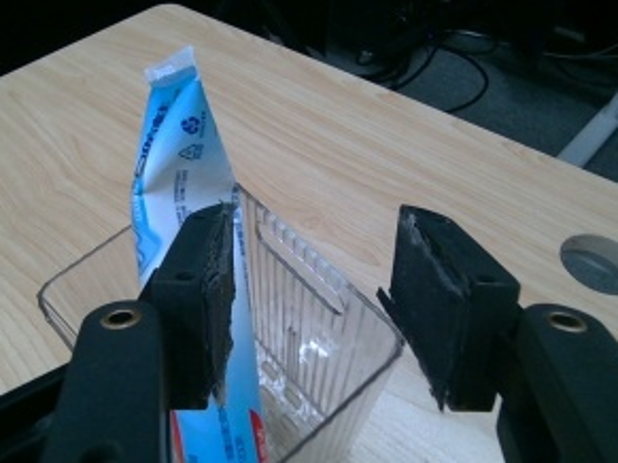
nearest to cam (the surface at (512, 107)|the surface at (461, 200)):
The surface at (461, 200)
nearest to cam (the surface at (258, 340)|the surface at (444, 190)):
The surface at (258, 340)
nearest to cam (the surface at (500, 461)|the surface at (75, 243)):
The surface at (500, 461)
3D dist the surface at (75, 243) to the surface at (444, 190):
10.8 in
